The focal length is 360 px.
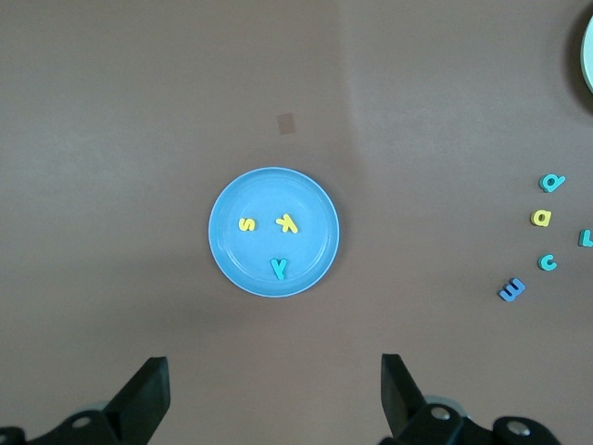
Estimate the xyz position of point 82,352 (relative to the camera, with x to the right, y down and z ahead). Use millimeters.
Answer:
(-362, 210, 593)

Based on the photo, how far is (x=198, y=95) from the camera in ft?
1.78

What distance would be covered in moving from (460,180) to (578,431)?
1.523ft

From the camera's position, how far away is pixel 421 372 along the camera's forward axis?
586 mm

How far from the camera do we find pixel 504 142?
1.782ft

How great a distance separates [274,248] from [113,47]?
1.280 feet

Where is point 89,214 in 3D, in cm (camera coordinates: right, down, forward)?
(-33.4, -1.9, 56.7)

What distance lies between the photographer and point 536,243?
0.56m

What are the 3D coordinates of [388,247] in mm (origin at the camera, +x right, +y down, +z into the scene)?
(140, 32, 565)

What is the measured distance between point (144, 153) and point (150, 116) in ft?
0.19

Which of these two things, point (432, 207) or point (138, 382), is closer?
point (138, 382)

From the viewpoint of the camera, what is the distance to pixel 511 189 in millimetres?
551

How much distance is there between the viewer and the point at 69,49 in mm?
539

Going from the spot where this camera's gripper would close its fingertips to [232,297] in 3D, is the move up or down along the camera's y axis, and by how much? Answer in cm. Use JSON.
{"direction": "down", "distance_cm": 5.1}

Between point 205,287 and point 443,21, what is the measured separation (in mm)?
543

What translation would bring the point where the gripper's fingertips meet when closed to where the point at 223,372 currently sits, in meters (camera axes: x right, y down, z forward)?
(-0.115, 0.179, 0.428)

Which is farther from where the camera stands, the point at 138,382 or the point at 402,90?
the point at 402,90

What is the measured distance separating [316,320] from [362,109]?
33.7cm

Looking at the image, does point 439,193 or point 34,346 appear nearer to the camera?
point 439,193

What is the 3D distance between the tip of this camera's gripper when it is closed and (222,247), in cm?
40.6

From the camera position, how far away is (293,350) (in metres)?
0.59

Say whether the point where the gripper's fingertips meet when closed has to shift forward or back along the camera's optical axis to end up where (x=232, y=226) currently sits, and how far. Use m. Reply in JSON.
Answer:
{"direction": "forward", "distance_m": 0.391}

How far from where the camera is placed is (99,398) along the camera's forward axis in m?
0.60

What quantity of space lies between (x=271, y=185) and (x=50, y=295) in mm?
407

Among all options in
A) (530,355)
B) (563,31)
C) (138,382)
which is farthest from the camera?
(530,355)

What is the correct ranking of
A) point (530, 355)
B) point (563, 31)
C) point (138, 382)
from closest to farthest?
point (138, 382)
point (563, 31)
point (530, 355)

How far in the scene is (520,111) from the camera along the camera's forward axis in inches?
21.17
